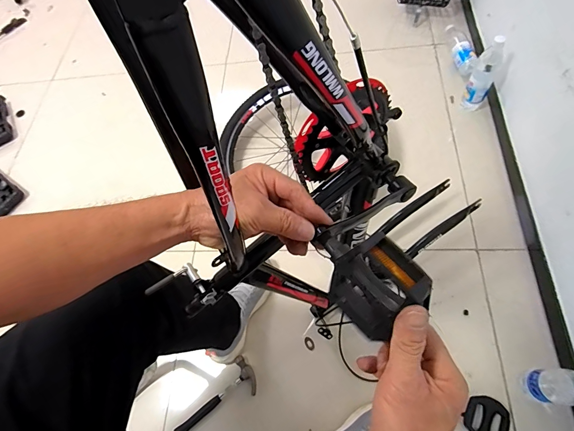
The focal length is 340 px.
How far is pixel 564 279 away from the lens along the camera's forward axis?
28.12 inches

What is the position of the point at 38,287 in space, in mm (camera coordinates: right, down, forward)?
(-207, 60, 281)

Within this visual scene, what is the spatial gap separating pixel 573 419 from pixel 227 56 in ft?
4.92

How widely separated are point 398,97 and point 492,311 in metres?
0.71

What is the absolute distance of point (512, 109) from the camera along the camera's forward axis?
3.211ft

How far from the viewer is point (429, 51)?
1263mm

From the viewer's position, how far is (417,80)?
1.20 m

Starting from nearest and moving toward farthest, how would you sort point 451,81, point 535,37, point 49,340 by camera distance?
point 49,340
point 535,37
point 451,81

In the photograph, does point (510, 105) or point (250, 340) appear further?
point (510, 105)

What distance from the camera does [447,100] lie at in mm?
1144

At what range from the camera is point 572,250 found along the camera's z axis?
27.57 inches

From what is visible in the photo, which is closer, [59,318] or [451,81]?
[59,318]

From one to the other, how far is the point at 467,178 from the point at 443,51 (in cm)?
52.3

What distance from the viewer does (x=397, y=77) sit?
3.949 ft

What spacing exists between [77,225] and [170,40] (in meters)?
0.22

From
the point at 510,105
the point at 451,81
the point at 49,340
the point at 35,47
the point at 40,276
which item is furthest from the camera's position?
the point at 35,47

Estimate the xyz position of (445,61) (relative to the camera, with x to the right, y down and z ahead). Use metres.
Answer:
(0.567, -0.551, 1.207)

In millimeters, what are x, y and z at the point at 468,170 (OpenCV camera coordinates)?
(557, -139, 1038)

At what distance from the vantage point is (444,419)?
0.25 metres

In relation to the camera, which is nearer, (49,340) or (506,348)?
(49,340)

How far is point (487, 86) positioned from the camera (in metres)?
1.00

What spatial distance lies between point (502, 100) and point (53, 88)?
1728 millimetres

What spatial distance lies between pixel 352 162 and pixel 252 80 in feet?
3.65
